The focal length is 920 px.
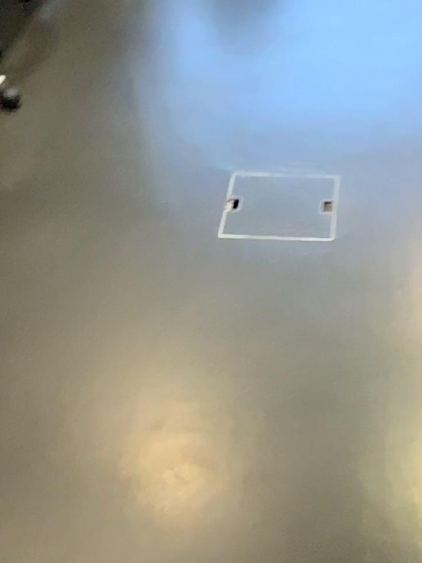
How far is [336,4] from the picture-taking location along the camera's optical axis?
3.24m

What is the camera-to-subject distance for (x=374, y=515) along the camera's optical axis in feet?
5.18

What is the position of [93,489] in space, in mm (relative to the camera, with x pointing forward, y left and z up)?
(1671, 212, -378)

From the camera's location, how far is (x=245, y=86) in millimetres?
2815

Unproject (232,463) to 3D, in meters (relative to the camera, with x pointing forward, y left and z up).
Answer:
(1.69, -0.04, -0.34)

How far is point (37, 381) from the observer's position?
6.22 ft

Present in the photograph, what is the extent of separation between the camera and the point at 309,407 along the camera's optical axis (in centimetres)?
178

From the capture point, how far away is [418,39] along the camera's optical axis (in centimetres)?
299

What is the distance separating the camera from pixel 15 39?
10.5 ft

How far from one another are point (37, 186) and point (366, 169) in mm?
871

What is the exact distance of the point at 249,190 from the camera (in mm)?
2378

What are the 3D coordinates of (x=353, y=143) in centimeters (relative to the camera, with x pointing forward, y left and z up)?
(253, -39, 38)

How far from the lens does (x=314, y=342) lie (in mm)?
1922
